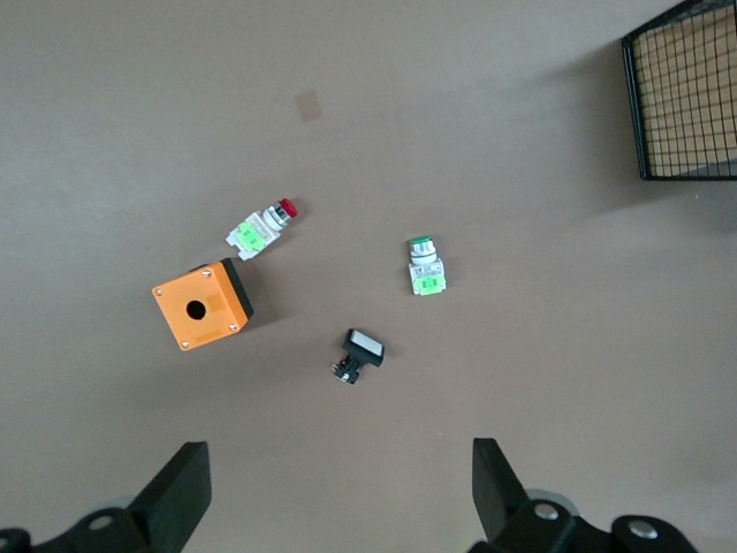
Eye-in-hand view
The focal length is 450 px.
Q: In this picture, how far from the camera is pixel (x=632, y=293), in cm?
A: 53.8 centimeters
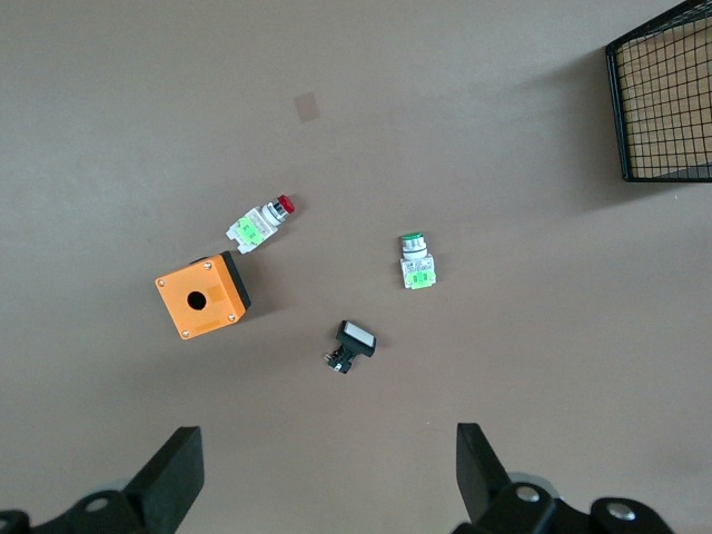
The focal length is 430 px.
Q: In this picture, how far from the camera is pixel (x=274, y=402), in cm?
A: 58.0 centimeters
